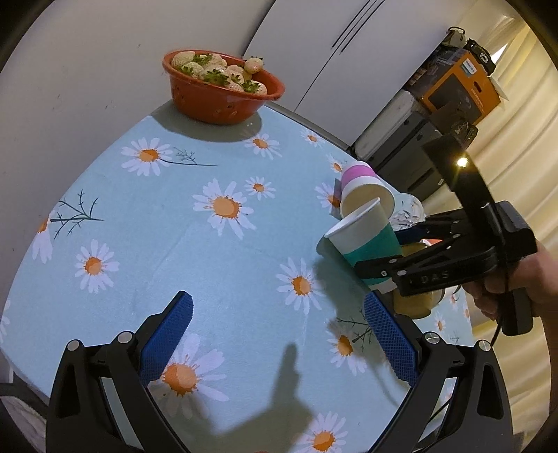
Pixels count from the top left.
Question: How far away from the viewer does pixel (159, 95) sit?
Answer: 585 mm

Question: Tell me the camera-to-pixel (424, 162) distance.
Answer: 951 mm

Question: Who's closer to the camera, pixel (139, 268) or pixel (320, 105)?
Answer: pixel (139, 268)

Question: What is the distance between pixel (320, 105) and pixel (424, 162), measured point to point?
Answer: 792 mm

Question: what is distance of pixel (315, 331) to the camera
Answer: 179 mm

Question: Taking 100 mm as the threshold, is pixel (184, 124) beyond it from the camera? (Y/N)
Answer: Y

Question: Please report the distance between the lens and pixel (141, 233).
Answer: 149 mm

